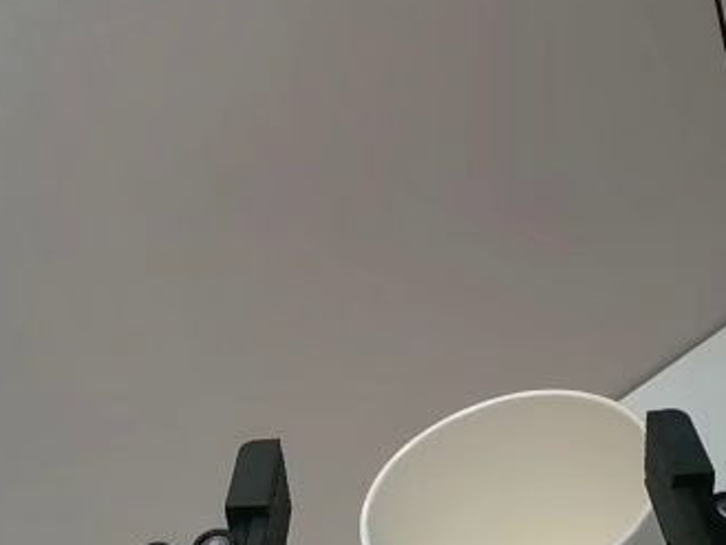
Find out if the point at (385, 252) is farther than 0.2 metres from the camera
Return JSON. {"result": true}
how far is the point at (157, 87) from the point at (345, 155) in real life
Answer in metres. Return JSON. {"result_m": 0.082}
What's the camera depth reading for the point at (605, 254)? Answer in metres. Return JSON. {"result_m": 0.438}
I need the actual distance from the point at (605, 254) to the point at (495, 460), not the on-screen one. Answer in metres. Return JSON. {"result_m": 0.185}
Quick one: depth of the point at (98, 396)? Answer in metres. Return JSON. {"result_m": 0.343}
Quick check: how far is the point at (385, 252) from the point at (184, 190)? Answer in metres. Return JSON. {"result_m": 0.092}
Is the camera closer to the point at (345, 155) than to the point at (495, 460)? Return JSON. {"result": false}
